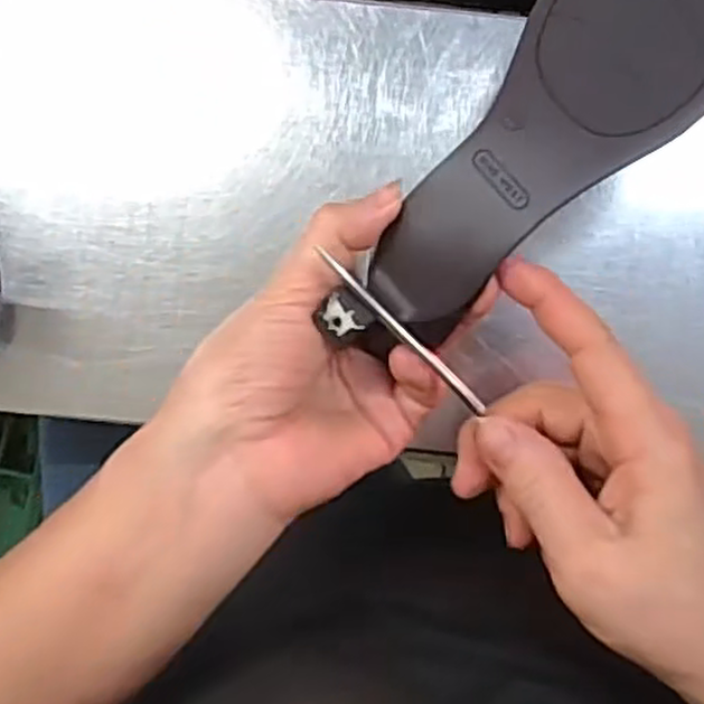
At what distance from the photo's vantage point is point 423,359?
0.963 feet

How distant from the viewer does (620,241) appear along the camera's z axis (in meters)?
0.349

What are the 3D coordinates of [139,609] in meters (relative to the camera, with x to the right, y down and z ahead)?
(-0.065, 0.079, 0.289)

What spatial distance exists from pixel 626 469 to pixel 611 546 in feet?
0.081

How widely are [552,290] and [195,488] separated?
0.133m

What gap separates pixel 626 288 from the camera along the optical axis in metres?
0.351

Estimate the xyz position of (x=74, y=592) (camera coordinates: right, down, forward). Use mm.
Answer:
(-86, 74, 291)

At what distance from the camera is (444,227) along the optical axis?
0.946 ft

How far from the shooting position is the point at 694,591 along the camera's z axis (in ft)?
0.865

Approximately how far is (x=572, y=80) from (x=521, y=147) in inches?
1.20

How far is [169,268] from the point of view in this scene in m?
0.370

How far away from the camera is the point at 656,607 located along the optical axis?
267mm

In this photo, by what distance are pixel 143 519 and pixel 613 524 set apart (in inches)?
5.97

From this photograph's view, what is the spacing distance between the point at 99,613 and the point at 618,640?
0.544ft

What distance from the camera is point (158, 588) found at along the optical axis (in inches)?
11.32

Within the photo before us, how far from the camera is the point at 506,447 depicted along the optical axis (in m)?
0.290

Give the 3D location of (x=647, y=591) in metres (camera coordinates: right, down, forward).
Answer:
(0.096, 0.075, 0.267)
